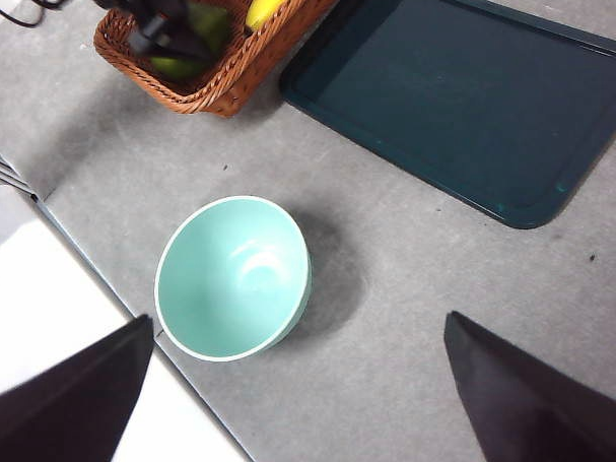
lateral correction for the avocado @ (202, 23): left
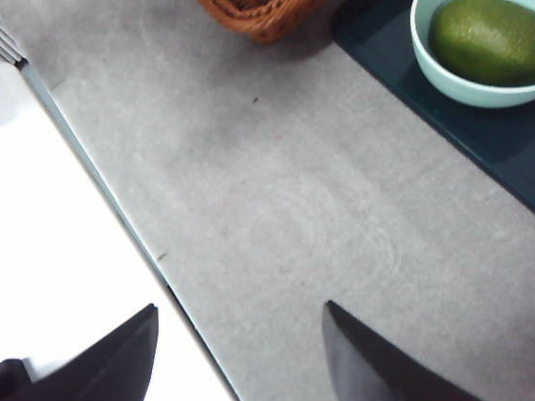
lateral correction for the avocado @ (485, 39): right
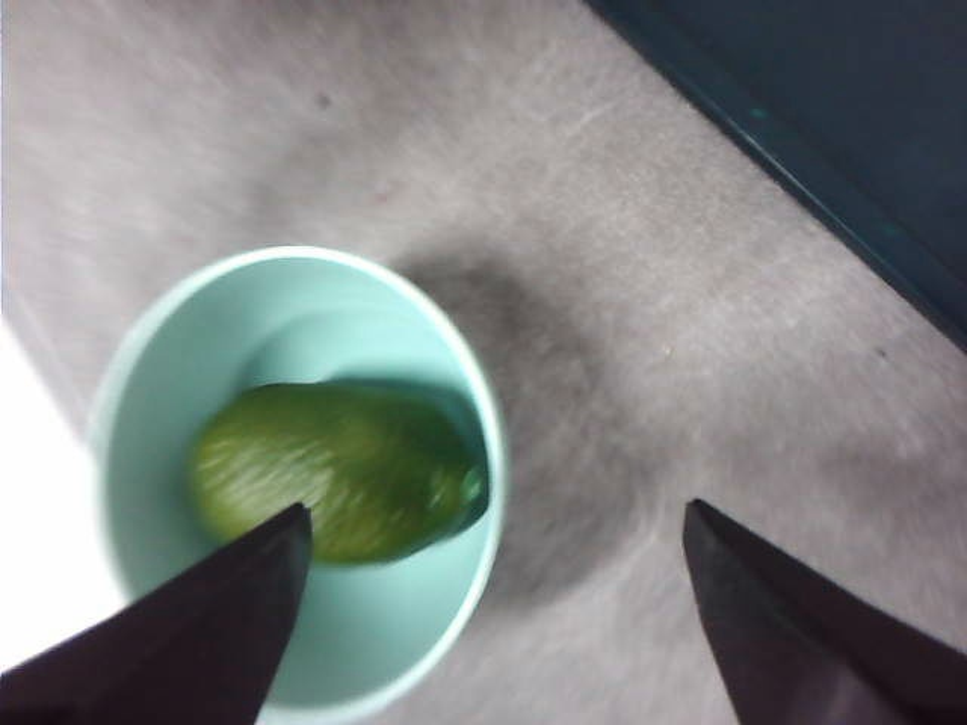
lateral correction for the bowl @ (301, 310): left
